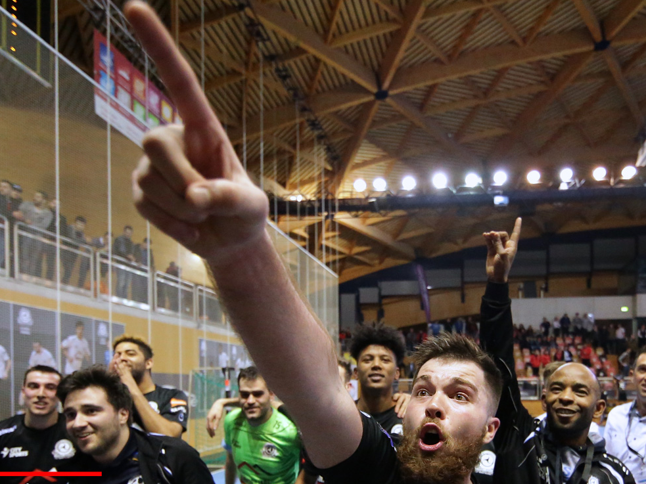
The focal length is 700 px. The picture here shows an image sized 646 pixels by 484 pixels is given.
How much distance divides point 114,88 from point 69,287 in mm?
2923

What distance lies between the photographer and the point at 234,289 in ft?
3.74

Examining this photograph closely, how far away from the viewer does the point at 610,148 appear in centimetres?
2543

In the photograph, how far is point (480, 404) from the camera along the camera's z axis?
2.00 metres

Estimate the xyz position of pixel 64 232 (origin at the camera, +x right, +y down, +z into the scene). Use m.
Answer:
(-2.41, -0.09, 6.47)

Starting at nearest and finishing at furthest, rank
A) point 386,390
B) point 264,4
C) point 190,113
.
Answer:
1. point 190,113
2. point 386,390
3. point 264,4

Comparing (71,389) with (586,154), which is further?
(586,154)

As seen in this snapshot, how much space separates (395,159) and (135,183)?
81.0ft

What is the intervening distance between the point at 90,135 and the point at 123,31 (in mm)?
2219

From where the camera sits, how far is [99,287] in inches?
279

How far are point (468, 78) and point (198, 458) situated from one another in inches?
732

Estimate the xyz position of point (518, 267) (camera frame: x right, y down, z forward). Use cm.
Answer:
(954, 125, 3452)

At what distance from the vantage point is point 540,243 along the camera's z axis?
116 feet

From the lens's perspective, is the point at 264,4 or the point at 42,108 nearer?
the point at 42,108

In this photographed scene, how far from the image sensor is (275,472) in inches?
212

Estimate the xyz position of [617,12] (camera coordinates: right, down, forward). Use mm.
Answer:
(7341, -5722, 17794)

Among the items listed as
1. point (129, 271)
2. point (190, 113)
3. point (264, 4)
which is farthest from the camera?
point (264, 4)

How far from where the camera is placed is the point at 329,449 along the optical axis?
146 centimetres

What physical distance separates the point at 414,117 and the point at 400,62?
2.85 meters

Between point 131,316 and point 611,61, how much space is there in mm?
16262

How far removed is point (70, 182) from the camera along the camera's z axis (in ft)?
22.0

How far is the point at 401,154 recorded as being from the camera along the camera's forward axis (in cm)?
2504
